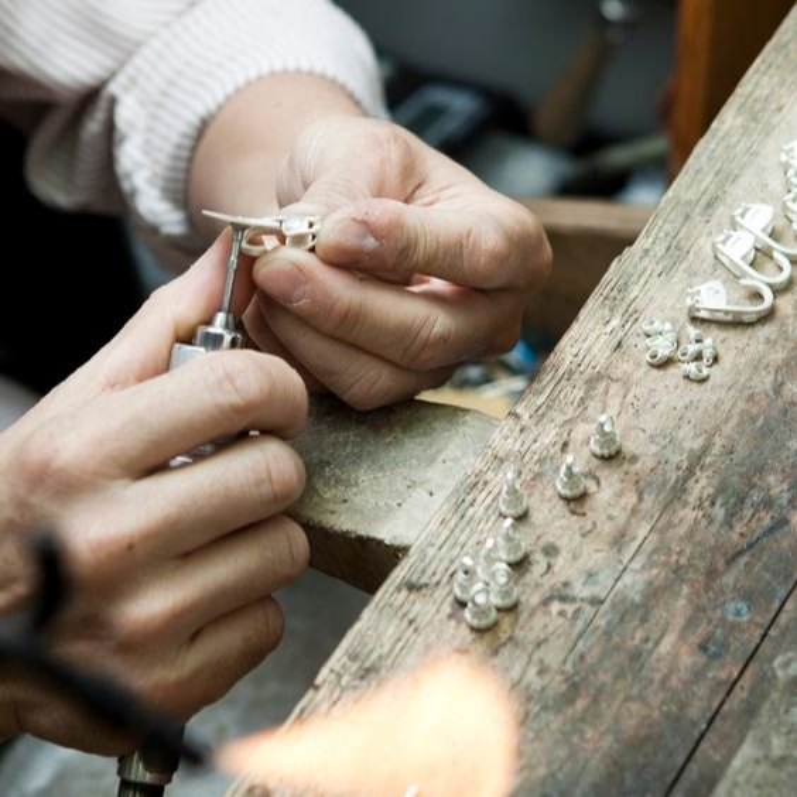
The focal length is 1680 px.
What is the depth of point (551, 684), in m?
0.423
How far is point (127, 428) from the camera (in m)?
0.460
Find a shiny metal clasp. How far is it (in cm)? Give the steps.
Location: (273, 231)
Opposite edges: (202, 212), (317, 233)
Apparent span = √((317 − 202)² + (233 − 212)²) = 117 px
Real span ≈ 3.5 cm
Distance = focal length × real span ÷ apparent span = 1680 × 3.5 ÷ 117 = 50.3 cm
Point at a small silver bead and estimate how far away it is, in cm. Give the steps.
Location: (512, 498)
Opposite edges: (510, 468), (516, 519)
Apparent span = √((516 − 510)² + (519 − 468)²) = 51 px
Real span ≈ 1.4 cm
Distance = focal length × real span ÷ apparent span = 1680 × 1.4 ÷ 51 = 46.1 cm
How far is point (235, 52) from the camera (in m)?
0.692
